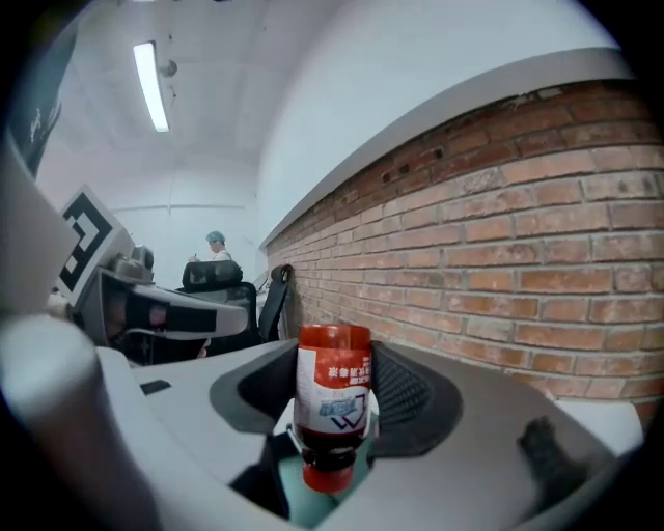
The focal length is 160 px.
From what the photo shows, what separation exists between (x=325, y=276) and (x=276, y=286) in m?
0.704

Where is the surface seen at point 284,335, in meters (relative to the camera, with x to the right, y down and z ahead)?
(-0.616, 0.830, 1.746)

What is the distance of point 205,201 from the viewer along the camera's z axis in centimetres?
201.6

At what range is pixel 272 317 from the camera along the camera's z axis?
116.7 cm

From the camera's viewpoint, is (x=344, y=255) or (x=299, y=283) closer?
(x=344, y=255)

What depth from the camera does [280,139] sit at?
3.823 feet

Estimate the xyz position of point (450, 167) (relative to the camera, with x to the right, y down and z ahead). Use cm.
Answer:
(30.4, -26.3, 32.1)

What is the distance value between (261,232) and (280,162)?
1.013 m

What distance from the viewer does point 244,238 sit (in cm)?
235.3

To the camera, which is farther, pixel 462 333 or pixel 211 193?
pixel 211 193

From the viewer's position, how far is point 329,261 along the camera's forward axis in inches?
33.32

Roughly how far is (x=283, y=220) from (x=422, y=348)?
1123 millimetres

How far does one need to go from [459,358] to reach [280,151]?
1694 millimetres

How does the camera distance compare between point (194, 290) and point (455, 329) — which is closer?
point (455, 329)

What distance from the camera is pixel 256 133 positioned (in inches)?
71.50

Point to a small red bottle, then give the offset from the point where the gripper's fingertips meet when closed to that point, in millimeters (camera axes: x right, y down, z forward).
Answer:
(335, 403), offset (7, 22, -38)

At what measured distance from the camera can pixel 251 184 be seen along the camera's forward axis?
241.4 centimetres

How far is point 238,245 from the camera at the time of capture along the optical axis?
2300 millimetres
